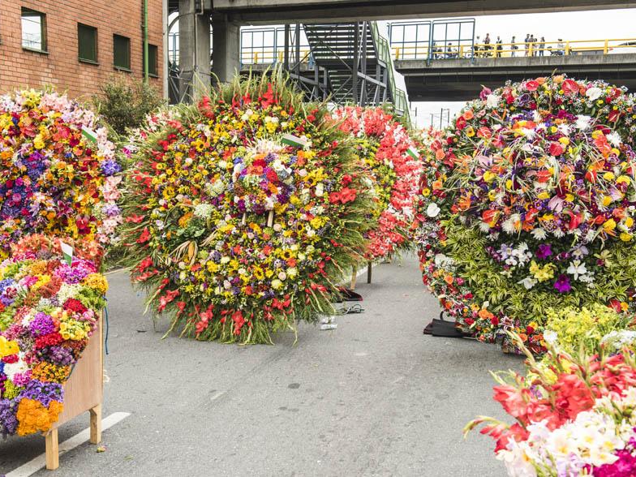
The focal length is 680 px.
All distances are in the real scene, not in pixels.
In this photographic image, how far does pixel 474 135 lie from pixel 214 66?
17.4 meters

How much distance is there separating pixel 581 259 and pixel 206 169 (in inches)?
150

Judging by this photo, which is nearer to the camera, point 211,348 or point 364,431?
point 364,431

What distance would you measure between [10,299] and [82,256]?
673mm

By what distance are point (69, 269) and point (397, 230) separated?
7577mm

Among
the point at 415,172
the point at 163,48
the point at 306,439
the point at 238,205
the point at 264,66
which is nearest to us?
the point at 306,439

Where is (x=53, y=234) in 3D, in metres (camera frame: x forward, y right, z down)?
(7.41, -2.89, -0.04)

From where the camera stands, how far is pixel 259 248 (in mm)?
6947

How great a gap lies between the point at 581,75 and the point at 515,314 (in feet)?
112

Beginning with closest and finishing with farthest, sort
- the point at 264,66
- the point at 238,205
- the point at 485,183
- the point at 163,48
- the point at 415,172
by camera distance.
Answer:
the point at 485,183, the point at 238,205, the point at 415,172, the point at 163,48, the point at 264,66

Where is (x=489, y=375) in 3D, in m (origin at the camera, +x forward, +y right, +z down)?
(6.29, 1.60, 1.27)

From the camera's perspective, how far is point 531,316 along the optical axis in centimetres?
602

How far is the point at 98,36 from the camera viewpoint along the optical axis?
17.4 meters

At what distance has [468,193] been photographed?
6.01 meters

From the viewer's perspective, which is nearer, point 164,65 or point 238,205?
point 238,205

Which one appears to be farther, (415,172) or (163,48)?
(163,48)

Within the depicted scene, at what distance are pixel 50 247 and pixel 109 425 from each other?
4.46 ft

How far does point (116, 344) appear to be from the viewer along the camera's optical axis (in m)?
7.27

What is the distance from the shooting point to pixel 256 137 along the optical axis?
7.14 m

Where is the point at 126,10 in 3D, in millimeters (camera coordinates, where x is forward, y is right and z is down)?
(18450, -5203, -6197)

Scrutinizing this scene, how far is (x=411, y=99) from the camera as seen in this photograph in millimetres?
47766

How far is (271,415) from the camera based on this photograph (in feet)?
17.0

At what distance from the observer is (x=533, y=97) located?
6.18 m
